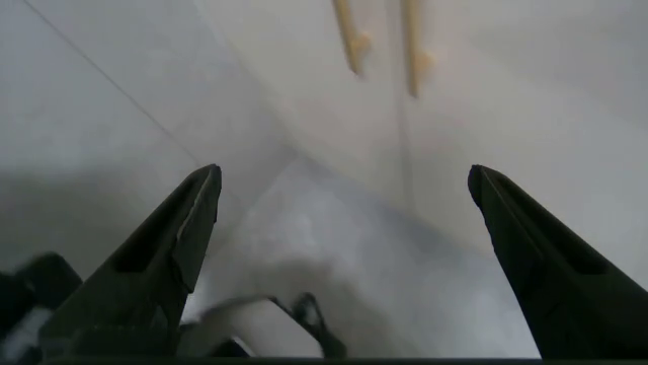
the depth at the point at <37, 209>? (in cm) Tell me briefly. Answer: Maybe 59.9 cm.
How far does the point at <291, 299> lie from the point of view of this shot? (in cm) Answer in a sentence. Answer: That's 87.4 cm.
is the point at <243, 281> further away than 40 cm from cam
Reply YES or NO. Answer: YES.
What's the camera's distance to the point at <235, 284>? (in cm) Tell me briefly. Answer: Roughly 93.0 cm from the viewpoint.
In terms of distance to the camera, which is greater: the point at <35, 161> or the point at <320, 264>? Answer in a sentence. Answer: I think the point at <320, 264>.
